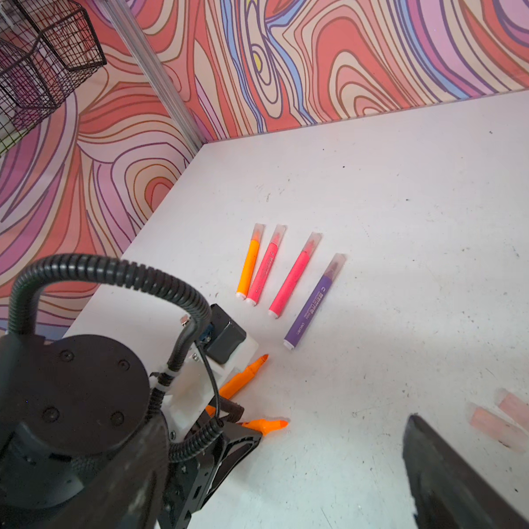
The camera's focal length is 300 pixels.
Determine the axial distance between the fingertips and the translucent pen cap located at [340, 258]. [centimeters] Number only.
30.9

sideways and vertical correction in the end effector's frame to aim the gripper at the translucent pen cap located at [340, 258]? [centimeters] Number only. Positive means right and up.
[7.5, -8.8]

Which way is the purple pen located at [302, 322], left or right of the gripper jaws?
right

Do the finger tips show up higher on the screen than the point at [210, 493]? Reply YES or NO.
YES

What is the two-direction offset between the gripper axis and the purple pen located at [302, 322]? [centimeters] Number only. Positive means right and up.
[2.1, -13.7]

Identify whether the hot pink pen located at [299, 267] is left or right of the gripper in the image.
right

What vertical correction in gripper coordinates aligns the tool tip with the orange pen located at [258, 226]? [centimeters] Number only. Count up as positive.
-8.4

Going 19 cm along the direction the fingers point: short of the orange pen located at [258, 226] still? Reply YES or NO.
YES

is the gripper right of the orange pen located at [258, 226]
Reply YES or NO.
YES

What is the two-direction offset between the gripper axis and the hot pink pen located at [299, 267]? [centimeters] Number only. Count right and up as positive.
[1.9, -10.3]

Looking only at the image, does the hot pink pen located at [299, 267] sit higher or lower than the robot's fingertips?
higher

